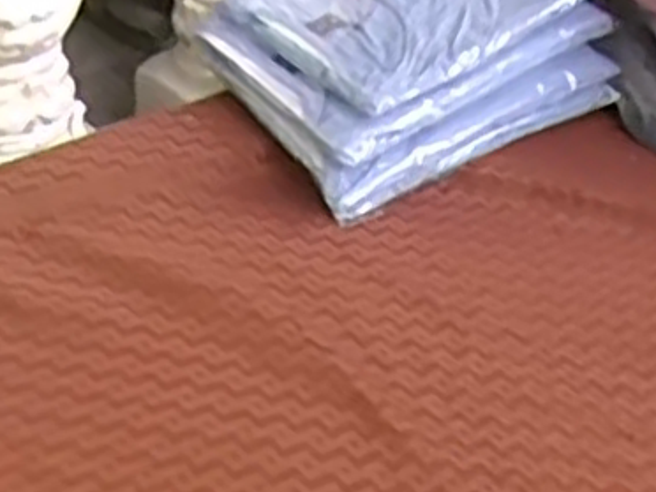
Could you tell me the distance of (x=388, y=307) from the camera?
28.71 inches

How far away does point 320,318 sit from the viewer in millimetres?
714

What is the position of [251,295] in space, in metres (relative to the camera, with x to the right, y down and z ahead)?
(-0.050, 0.032, 0.729)

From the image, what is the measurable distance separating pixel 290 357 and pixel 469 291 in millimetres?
140

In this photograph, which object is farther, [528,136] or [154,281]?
[528,136]

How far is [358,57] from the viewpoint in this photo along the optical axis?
781 millimetres

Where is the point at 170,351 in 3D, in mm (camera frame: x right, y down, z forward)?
(-97, 65, 692)

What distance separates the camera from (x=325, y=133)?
0.765 meters

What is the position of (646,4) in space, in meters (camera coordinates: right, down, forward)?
(0.241, -0.183, 0.810)

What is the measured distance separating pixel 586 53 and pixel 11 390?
486 millimetres

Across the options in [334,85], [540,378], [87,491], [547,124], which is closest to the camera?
[87,491]

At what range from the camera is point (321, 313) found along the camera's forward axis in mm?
719

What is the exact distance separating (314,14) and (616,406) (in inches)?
14.53

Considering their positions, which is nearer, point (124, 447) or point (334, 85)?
point (124, 447)

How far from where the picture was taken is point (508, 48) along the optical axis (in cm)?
78.4

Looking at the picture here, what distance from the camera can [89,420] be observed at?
25.56 inches

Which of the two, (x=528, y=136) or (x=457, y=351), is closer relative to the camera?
(x=457, y=351)

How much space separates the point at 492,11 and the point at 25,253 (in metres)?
0.372

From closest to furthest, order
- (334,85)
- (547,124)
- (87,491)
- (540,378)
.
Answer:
(87,491) → (540,378) → (334,85) → (547,124)

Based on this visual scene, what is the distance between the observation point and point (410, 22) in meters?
0.802

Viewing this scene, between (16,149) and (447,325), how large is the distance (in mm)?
347

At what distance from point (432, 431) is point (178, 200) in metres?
0.271

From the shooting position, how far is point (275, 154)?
822 mm
